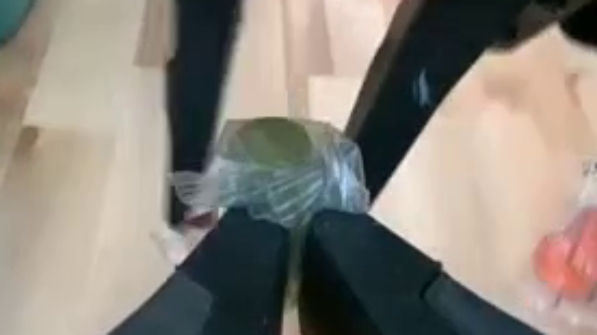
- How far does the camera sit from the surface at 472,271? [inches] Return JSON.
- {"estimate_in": 11.3}
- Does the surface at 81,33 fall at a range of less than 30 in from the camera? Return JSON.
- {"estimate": true}
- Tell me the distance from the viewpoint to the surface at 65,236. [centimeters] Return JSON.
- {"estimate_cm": 27.3}
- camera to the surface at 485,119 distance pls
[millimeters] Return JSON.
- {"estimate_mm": 340}
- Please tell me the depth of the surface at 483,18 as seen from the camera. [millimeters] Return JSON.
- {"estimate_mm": 132}
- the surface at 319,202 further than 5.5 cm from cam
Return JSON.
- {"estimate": true}
